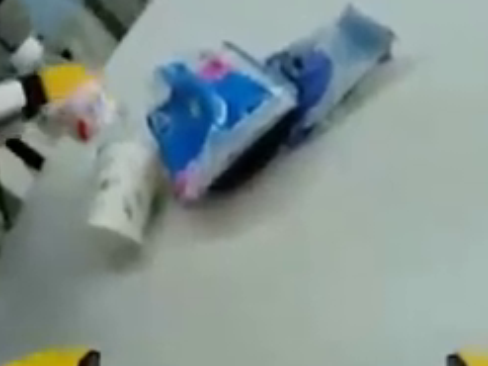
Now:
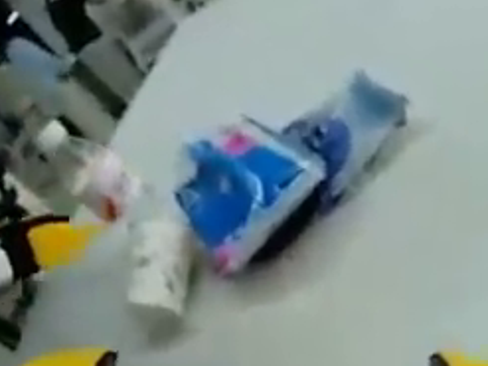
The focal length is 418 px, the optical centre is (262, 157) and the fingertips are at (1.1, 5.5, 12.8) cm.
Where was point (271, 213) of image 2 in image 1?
[233, 138]
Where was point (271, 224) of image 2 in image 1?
[233, 151]
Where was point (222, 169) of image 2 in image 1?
[193, 92]
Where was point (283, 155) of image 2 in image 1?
[256, 81]
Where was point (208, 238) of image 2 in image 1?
[173, 164]
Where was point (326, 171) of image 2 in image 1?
[298, 100]
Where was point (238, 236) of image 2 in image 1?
[199, 161]
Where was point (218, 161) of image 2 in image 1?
[190, 84]
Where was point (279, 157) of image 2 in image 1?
[252, 83]
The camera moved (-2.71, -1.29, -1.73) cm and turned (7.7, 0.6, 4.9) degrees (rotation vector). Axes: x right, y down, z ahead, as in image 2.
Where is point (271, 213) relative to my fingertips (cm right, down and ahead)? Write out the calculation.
Match in image 1: (233, 138)
Lens distortion: small
Without the rotation = (233, 138) rotated by (-7.7, -0.6, -4.9) degrees = (229, 197)
Disparity in x = 229 − 271 = -42 px
Pixels from centre = 229 − 262 = -33 px
Depth = (focal length × move right − pixels from centre × move ahead) ÷ disparity = (418 × (-2.71) − (-33) × (-1.73)) ÷ (-42) = (-1132.78 − 57.09) ÷ (-42) = -1189.87 ÷ (-42) = 28.3 cm
Right of the camera = (x − centre x) × depth ÷ focal length = (271 − 262) × 28.3 ÷ 418 = 0.6 cm
Down from the camera = (y − centre y) × depth ÷ focal length = (213 − 157) × 28.3 ÷ 418 = 3.8 cm
From the fingertips = (right, down, depth) − fingertips = (0.6, 3.8, 28.3) − (1.1, 5.5, 12.8) = (-0.5, -1.7, 15.5) cm
Between the fingers? no
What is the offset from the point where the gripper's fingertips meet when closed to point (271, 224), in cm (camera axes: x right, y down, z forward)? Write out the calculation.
Match in image 1: (233, 151)
Lens distortion: small
Without the rotation = (233, 151) rotated by (-7.7, -0.6, -4.9) degrees = (230, 210)
Disparity in x = 230 − 271 = -41 px
Pixels from centre = 230 − 262 = -32 px
Depth = (focal length × move right − pixels from centre × move ahead) ÷ disparity = (418 × (-2.71) − (-32) × (-1.73)) ÷ (-41) = (-1132.78 − 55.36) ÷ (-41) = -1188.14 ÷ (-41) = 29.0 cm
Right of the camera = (x − centre x) × depth ÷ focal length = (271 − 262) × 29.0 ÷ 418 = 0.6 cm
Down from the camera = (y − centre y) × depth ÷ focal length = (224 − 157) × 29.0 ÷ 418 = 4.6 cm
From the fingertips = (right, down, depth) − fingertips = (0.6, 4.6, 29.0) − (1.1, 5.5, 12.8) = (-0.5, -0.9, 16.2) cm
Between the fingers? no
